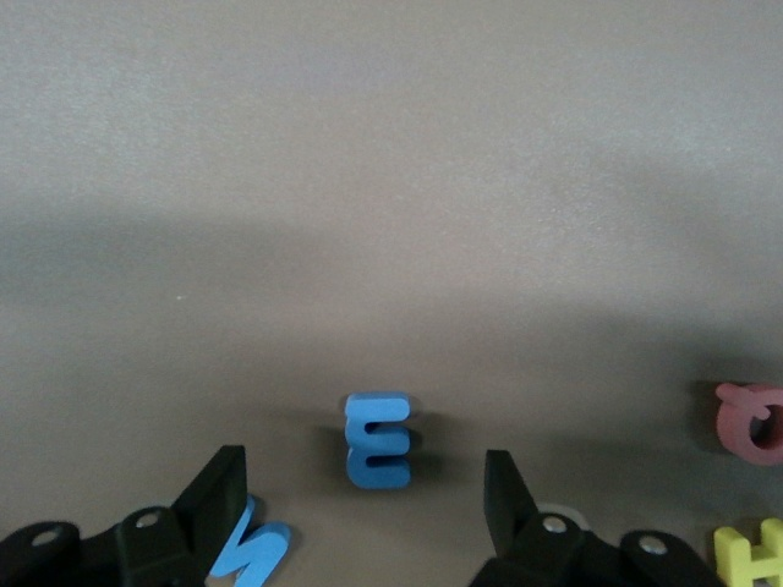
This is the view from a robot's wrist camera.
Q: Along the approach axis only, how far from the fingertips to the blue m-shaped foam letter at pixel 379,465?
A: About 1.5 centimeters.
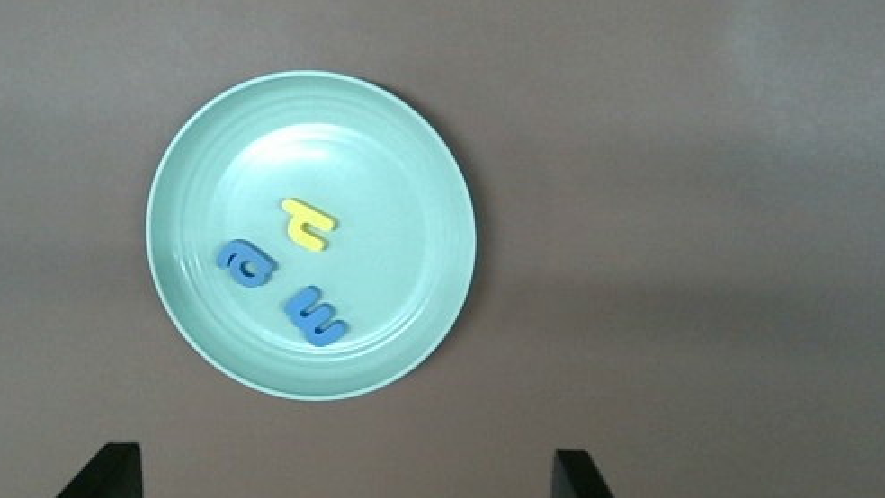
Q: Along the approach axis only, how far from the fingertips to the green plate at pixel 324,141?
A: About 27.0 centimeters.
